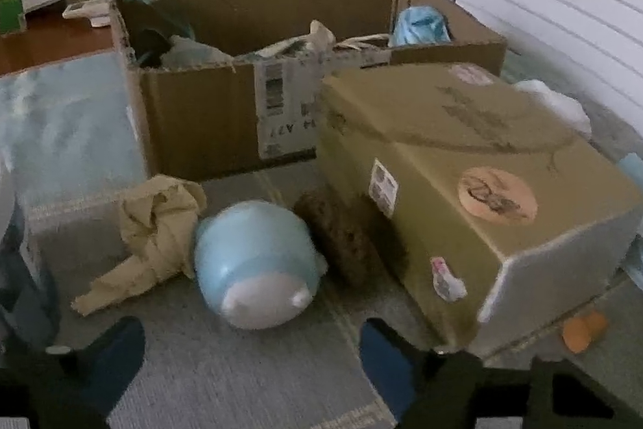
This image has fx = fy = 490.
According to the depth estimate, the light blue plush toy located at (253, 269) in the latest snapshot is 162 mm from the camera.
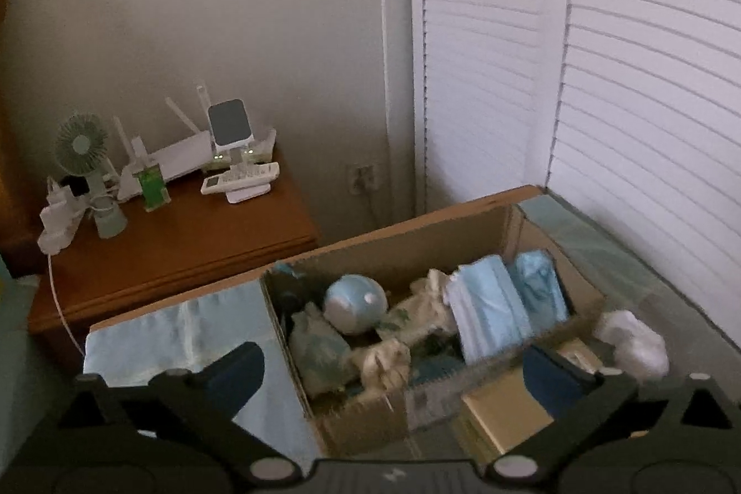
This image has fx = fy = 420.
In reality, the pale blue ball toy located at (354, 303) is 47 mm wide.
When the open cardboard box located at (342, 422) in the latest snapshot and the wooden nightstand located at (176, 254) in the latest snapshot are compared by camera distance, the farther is the wooden nightstand.
